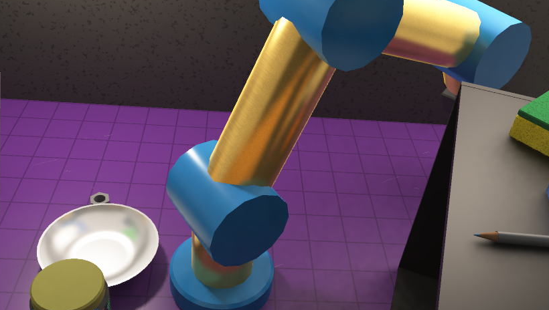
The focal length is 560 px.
(1) Say the depth of the bowl at (102, 240).
Solution: Around 0.768 m.
(2) Is the camera more than 0.4 m away from the spot at pixel (310, 158)? Answer yes or no.
Solution: yes
(3) how far apart the spot at pixel (310, 158) and the spot at pixel (142, 226)
Solution: 0.325 m or so.
(4) If I'm looking through this camera, how far away is the spot at pixel (181, 250)?
Solution: 0.726 m or so.
(5) The spot at pixel (428, 296) — depth?
Solution: That's 0.739 m.
(6) What is the distance between the camera and the spot at pixel (114, 257)?
Solution: 0.746 m or so.
